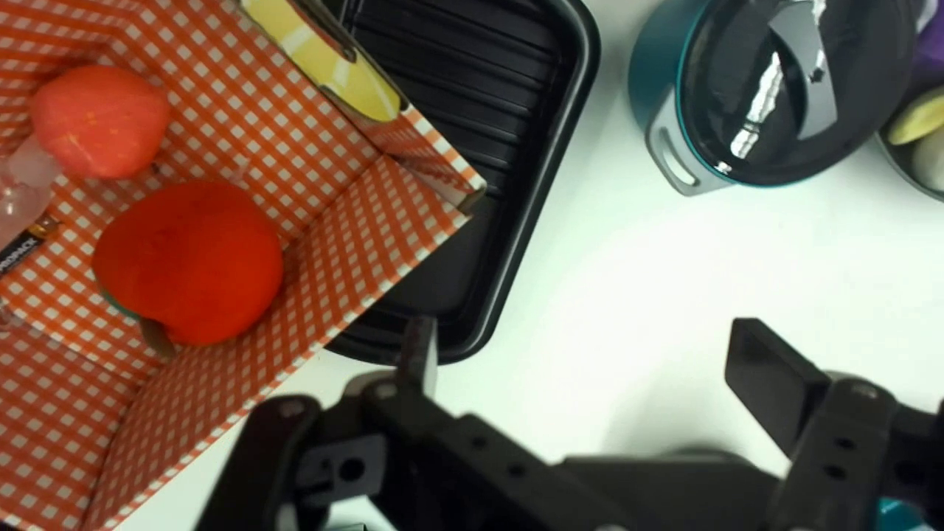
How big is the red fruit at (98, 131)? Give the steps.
Real span ~ 4.9 cm
Endpoints: (95, 177), (103, 65)
Span in pixels = sqrt((103 - 95)**2 + (177 - 65)**2) = 112 px
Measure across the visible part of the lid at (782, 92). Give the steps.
Real span ~ 11.2 cm
Endpoints: (679, 92), (902, 92)
Span in pixels = 902 - 679 = 223 px
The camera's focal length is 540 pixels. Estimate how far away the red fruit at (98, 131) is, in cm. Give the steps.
Distance from the camera = focal length * real span / span in pixels = 540 * 4.9 / 112 = 23.6 cm
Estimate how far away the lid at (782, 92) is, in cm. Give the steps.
Distance from the camera = focal length * real span / span in pixels = 540 * 11.2 / 223 = 27.1 cm
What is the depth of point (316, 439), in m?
0.11
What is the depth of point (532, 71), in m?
0.32
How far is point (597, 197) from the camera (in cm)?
36.3
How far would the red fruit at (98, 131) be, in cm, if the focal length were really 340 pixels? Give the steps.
Distance from the camera = focal length * real span / span in pixels = 340 * 4.9 / 112 = 14.9 cm
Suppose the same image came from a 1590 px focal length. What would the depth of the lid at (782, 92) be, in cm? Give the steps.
Distance from the camera = focal length * real span / span in pixels = 1590 * 11.2 / 223 = 79.9 cm
